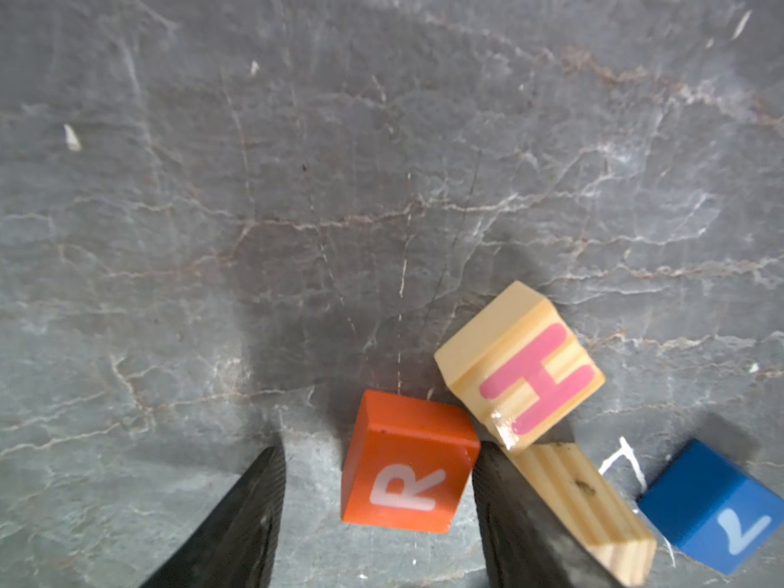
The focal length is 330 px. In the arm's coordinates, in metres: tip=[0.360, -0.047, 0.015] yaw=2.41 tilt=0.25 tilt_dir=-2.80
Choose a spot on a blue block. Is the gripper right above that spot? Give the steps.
Blue block: at (713, 506)
Spot straight below the gripper: (380, 466)
Error right in the picture ≈ 0.100 m
Error up in the picture ≈ -0.016 m
Picture right, in the arm's axes = (cos(yaw), sin(yaw)) = (cos(2.41), sin(2.41)) = (-0.744, 0.668)
Picture up, in the arm's axes = (-sin(yaw), cos(yaw)) = (-0.668, -0.744)
Move = error right × picture right + error up × picture up = 0.100 × (-0.744, 0.668) + (-0.016) × (-0.668, -0.744) = (-0.064, 0.079) m
Goal = tip + move = (0.360, -0.047) + (-0.064, 0.079) = (0.296, 0.032) m
Distance to move = √((-0.064)² + 0.079²) = 0.102 m
Lined up (within 0.02 m)? 0.102 ≥ 0.02, so no
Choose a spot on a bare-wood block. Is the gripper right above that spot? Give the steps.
Bare-wood block: at (581, 504)
Spot straight below the gripper: (380, 466)
Error right in the picture ≈ 0.050 m
Error up in the picture ≈ -0.002 m
Picture right, in the arm's axes = (cos(yaw), sin(yaw)) = (cos(2.41), sin(2.41)) = (-0.744, 0.668)
Picture up, in the arm's axes = (-sin(yaw), cos(yaw)) = (-0.668, -0.744)
Move = error right × picture right + error up × picture up = 0.050 × (-0.744, 0.668) + (-0.002) × (-0.668, -0.744) = (-0.036, 0.035) m
Goal = tip + move = (0.360, -0.047) + (-0.036, 0.035) = (0.324, -0.012) m
Distance to move = √((-0.036)² + 0.035²) = 0.050 m
Lined up (within 0.02 m)? 0.050 ≥ 0.02, so no
